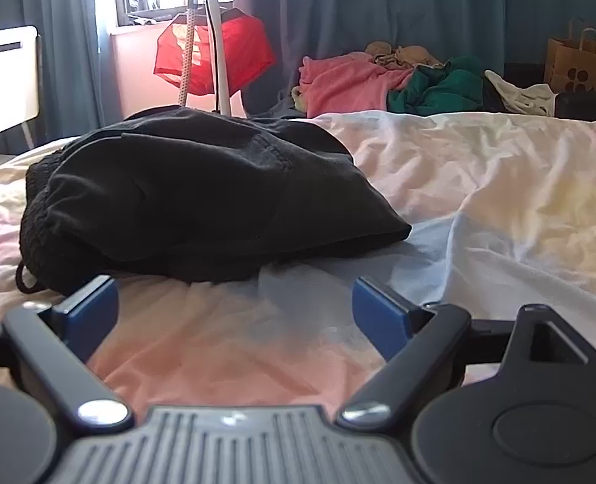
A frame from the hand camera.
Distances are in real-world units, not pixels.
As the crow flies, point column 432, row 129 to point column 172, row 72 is 1.1 m.
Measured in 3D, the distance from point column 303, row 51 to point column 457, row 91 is 0.7 m.
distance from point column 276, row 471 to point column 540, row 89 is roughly 1.9 m
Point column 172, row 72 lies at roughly 1.5 m from the camera.
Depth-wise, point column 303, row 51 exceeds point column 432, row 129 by 1.0 m.
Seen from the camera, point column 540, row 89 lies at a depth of 1.6 m.
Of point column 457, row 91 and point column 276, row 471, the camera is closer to point column 276, row 471.
